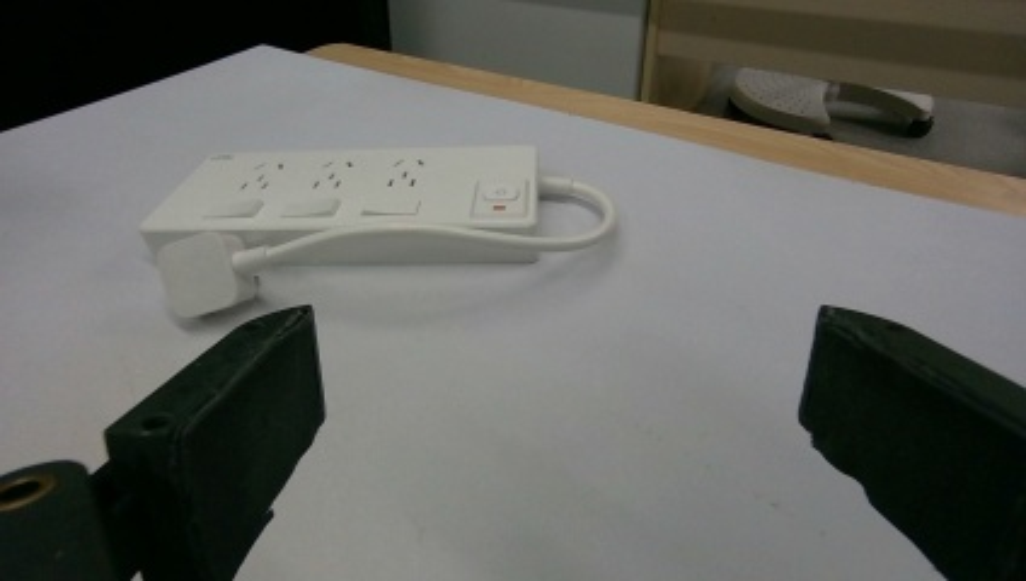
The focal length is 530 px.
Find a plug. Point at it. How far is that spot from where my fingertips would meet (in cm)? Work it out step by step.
Where the fingertips would meet: at (553, 320), depth ≈ 11.2 cm
Plug: at (209, 286), depth ≈ 24.2 cm
Forward = object depth − fingertip depth = 24.2 − 11.2 = 13.0 cm
Right of the fingertips ≈ -14.9 cm
Down from the fingertips ≈ -0.8 cm
Total distance = √(forward² + right² + down²) = √(13.0² + (-14.9)² + (-0.8)²) = 19.8 cm
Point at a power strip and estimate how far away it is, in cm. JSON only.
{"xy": [272, 197], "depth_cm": 29.4}
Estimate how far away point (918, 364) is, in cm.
7.1
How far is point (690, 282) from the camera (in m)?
0.259
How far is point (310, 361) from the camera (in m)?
0.085
